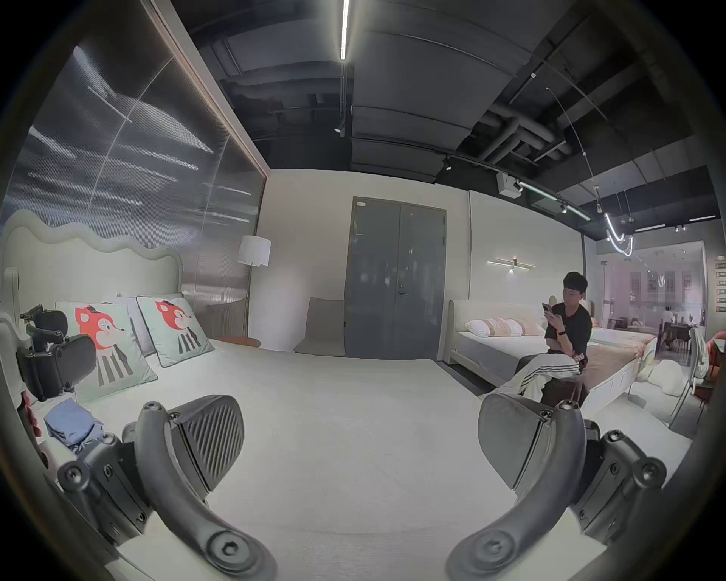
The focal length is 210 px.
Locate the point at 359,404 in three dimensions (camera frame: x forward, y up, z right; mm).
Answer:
(760, -436, -14)

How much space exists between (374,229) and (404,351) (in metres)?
1.809

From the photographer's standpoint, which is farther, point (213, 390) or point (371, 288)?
point (371, 288)

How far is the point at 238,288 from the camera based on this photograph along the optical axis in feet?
8.154

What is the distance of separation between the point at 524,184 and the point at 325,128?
3.247m

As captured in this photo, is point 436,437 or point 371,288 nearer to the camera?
point 436,437

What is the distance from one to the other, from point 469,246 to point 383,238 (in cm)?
140.9

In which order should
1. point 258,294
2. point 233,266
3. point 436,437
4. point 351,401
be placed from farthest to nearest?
1. point 258,294
2. point 233,266
3. point 351,401
4. point 436,437

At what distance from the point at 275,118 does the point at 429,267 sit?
3.550 meters

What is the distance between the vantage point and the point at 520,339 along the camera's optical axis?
2.192m

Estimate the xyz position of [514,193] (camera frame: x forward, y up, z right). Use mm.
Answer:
(3014, 1793, 2766)

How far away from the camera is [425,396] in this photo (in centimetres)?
84.0

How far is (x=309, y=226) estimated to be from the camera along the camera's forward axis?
113.92 inches

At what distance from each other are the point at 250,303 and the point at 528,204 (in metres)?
5.278

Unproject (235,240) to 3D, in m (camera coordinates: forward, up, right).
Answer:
(2.292, 0.636, -1.572)

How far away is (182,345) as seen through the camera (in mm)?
840

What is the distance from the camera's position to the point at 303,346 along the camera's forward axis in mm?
1800

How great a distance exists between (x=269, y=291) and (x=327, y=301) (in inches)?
44.26

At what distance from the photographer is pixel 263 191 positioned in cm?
282.9

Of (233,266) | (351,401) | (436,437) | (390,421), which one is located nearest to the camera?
(436,437)

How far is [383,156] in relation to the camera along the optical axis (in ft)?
8.298

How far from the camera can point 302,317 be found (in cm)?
285.2

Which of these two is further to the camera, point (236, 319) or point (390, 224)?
point (390, 224)
